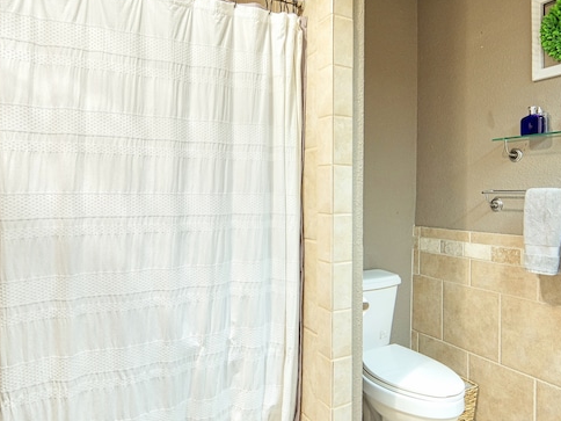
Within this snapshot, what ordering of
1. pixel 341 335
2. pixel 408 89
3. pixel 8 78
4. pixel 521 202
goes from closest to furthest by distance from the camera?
pixel 8 78
pixel 341 335
pixel 521 202
pixel 408 89

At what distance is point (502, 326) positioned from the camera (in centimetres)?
179

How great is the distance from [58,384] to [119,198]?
23.6 inches

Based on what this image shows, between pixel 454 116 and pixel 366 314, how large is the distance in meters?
1.17

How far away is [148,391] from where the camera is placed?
4.30ft

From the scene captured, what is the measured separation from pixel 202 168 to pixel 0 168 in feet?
1.89

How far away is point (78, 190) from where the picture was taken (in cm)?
122

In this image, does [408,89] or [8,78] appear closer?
[8,78]

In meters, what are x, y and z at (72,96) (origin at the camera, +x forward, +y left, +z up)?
(1.20, 0.63, 0.35)

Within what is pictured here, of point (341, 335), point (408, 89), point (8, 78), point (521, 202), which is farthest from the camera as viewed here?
point (408, 89)

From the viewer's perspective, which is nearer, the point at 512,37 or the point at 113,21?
the point at 113,21

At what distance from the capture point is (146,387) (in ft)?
4.29

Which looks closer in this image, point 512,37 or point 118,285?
point 118,285

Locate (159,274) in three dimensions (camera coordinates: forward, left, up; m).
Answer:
(1.32, 0.41, -0.22)

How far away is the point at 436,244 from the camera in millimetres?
2140

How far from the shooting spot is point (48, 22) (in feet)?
3.85

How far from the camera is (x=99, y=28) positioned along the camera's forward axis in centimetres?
123

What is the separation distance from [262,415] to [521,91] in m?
1.82

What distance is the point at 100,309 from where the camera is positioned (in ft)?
4.09

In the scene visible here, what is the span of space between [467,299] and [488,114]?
37.8 inches

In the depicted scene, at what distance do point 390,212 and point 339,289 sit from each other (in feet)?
3.25

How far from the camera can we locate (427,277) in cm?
219

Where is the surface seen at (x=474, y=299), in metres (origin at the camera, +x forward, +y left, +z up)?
(1.92, -1.01, -0.46)
